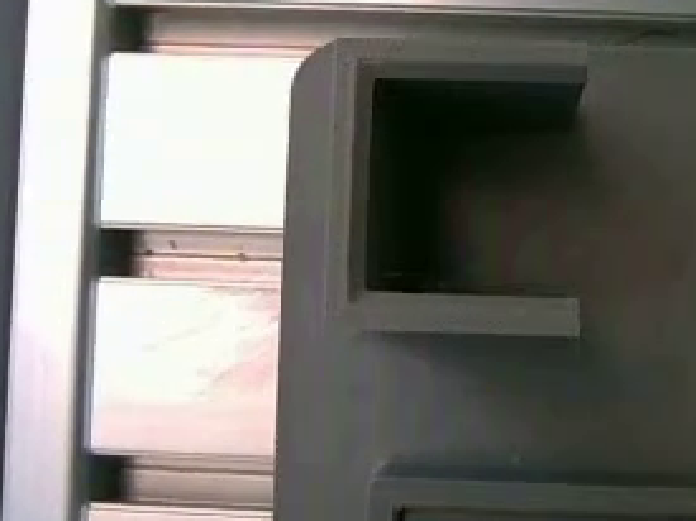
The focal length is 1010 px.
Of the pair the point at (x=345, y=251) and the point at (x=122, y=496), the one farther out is the point at (x=122, y=496).
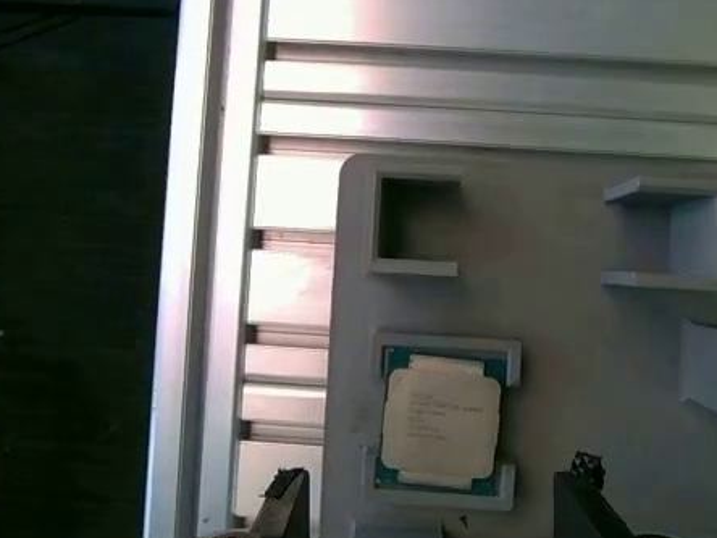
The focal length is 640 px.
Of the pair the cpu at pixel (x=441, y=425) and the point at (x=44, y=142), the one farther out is the point at (x=44, y=142).
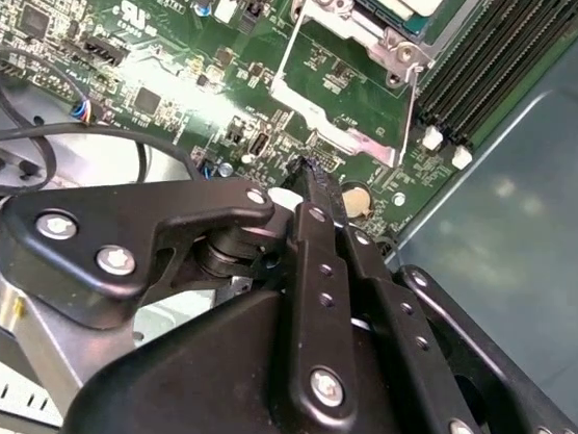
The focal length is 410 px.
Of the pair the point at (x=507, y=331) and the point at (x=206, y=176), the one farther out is the point at (x=206, y=176).
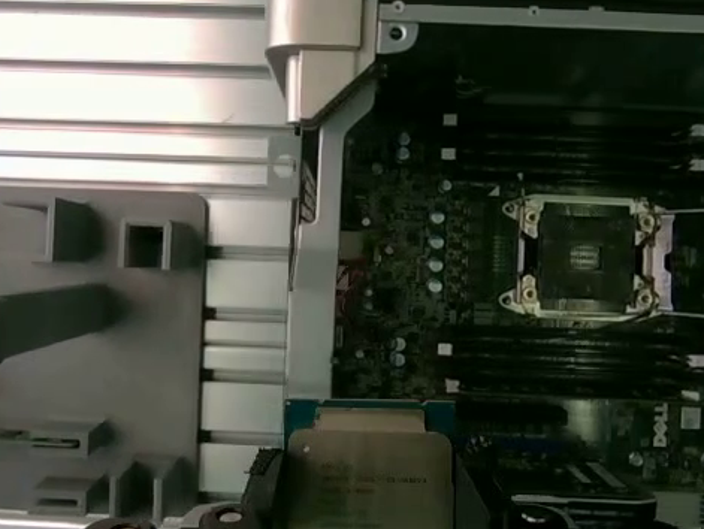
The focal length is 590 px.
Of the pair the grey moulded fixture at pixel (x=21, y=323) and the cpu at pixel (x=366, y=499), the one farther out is the grey moulded fixture.
